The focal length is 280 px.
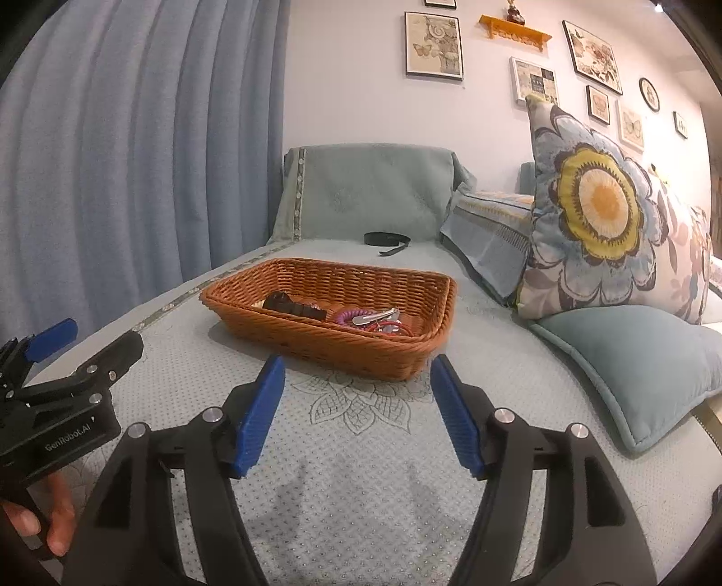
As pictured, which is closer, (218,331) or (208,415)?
(208,415)

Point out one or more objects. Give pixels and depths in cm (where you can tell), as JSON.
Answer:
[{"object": "dark hair clip", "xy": [293, 309], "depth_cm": 27.4}, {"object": "plain teal cushion", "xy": [641, 361]}, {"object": "purple coil tie", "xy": [345, 316]}, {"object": "large flowered cushion", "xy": [600, 212]}, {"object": "silver clip", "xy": [375, 317], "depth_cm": 31.9}]

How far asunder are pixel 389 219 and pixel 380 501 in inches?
43.41

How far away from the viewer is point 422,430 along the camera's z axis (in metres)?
0.199

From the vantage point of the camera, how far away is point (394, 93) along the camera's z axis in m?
1.133

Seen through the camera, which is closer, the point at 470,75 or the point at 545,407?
the point at 545,407

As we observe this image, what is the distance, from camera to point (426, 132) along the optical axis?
1.186m

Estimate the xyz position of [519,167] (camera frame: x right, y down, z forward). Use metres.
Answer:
(0.840, -0.661, 1.177)

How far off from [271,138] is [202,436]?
1421mm

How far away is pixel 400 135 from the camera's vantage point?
1208 millimetres

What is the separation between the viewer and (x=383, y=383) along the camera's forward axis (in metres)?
0.258

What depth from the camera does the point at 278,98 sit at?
3.704 feet

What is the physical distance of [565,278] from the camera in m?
0.320

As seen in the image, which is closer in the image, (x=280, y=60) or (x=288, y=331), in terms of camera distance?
(x=288, y=331)

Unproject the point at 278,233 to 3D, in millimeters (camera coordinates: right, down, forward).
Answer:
(-361, -265, 1192)

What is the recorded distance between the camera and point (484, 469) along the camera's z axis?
0.059m

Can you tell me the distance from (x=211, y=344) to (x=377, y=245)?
0.815 m

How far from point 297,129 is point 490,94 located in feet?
3.405
